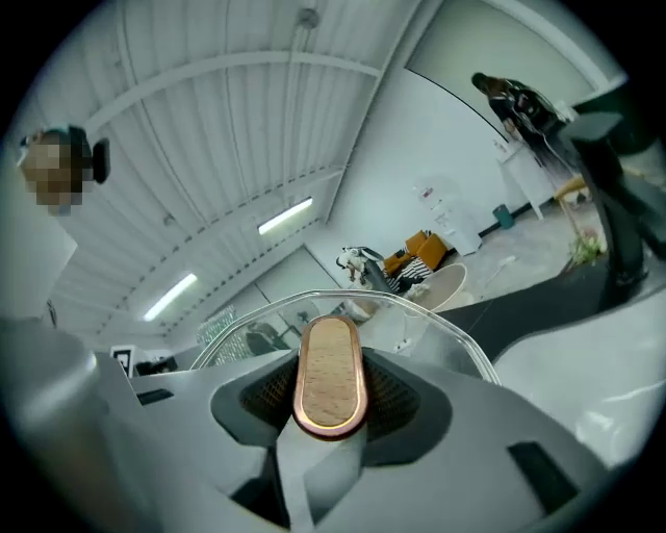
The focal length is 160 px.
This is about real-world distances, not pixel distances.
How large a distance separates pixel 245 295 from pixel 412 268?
3.857 m

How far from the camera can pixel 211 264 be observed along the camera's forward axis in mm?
2595

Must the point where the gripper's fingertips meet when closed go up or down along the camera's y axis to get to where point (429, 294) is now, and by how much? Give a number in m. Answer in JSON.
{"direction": "down", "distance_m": 0.130}

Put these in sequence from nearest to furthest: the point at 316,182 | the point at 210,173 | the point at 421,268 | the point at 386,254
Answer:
the point at 210,173 → the point at 421,268 → the point at 316,182 → the point at 386,254

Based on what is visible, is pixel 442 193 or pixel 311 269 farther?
pixel 311 269

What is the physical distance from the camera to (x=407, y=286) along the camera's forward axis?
2.888 metres

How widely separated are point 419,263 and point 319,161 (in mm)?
2559

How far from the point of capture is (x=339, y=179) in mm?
3152

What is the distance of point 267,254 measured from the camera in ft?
13.013

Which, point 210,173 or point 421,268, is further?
point 421,268

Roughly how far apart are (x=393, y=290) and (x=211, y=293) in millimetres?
4201

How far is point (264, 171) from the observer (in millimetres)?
1939

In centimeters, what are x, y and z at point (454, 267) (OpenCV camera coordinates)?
(101.5, -4.0, 112.7)

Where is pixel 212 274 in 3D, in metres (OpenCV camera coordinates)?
(-2.523, 0.054, 2.807)

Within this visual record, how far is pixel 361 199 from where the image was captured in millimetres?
3291

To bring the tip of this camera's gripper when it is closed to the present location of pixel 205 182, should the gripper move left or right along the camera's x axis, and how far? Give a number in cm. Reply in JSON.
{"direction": "left", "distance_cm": 149.8}

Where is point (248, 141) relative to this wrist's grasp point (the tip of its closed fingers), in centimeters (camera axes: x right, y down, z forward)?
(-98.5, -157.5, 126.8)

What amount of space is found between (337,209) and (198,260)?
135.25 inches

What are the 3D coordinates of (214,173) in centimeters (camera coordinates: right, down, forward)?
(-139.2, -115.7, 139.9)

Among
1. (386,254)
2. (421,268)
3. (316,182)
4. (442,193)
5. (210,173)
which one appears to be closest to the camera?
(210,173)

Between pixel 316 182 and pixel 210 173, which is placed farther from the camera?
pixel 316 182

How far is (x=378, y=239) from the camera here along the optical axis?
3.672 m

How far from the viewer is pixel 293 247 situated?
419.9cm

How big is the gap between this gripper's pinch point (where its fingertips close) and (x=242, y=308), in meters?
4.228

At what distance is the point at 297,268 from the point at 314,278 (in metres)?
0.561

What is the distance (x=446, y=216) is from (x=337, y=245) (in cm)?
304.5

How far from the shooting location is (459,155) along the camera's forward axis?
1.476 meters
